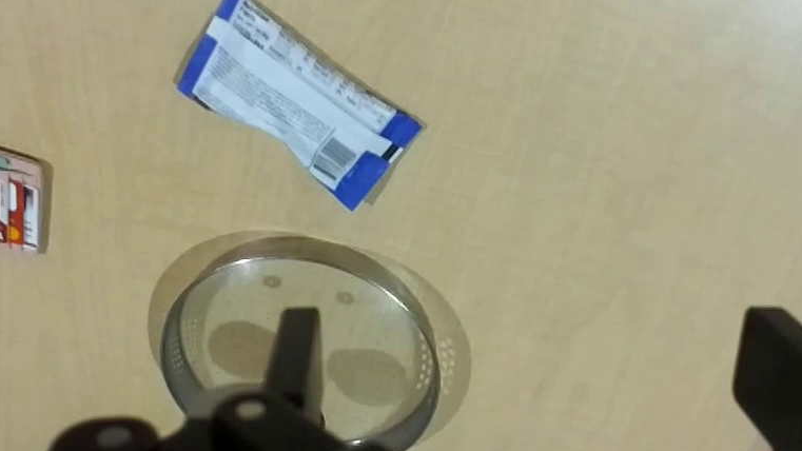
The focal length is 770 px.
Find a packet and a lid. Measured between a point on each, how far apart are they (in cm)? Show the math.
Packet: at (298, 97), depth ≈ 46.1 cm
Lid: at (385, 355), depth ≈ 58.1 cm
Offset in the image plane ≈ 17.6 cm
Depth offset = 58.1 - 46.1 = 12.0 cm
Total distance = √(offset in the image plane² + depth offset²) = √(17.6² + 12.0²) = 21.3 cm
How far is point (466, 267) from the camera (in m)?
0.536
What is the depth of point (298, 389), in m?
0.126
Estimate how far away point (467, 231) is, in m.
0.521
